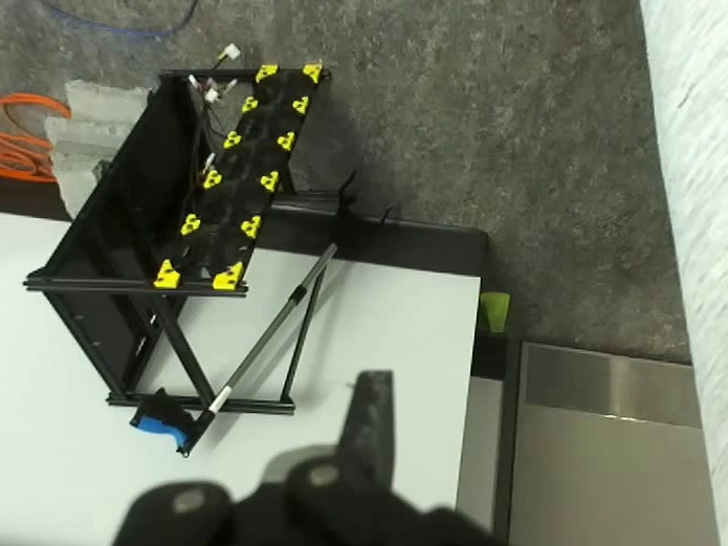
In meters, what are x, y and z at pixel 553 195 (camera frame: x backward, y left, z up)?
(-1.826, -0.459, 0.188)

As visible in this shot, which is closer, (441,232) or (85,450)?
(85,450)

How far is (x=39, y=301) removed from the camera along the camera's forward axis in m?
1.823

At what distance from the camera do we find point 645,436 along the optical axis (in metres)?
2.046

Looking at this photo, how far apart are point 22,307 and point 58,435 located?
352 millimetres

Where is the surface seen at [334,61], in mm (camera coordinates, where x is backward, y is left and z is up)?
(-1728, 61, 466)

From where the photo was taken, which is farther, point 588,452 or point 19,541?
point 588,452

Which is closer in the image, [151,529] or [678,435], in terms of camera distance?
[151,529]

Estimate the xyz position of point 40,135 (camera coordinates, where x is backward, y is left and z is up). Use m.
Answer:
(-2.039, 0.802, 0.342)

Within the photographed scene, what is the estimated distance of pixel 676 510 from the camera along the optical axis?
1.904 m

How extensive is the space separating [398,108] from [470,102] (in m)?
0.169

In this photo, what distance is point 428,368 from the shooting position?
1689 mm

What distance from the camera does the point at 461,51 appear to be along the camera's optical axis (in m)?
1.636

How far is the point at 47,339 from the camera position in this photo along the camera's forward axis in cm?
176.1

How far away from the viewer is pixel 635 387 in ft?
6.943

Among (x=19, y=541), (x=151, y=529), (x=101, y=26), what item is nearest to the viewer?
(x=151, y=529)

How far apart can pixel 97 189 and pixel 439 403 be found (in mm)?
809

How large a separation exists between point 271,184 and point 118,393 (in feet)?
1.780

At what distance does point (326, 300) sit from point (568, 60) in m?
0.759

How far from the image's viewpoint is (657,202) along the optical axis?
5.777 feet

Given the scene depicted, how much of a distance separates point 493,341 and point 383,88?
2.634 ft

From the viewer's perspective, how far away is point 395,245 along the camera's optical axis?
1.932 metres

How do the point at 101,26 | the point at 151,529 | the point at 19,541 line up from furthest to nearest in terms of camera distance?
the point at 101,26
the point at 19,541
the point at 151,529
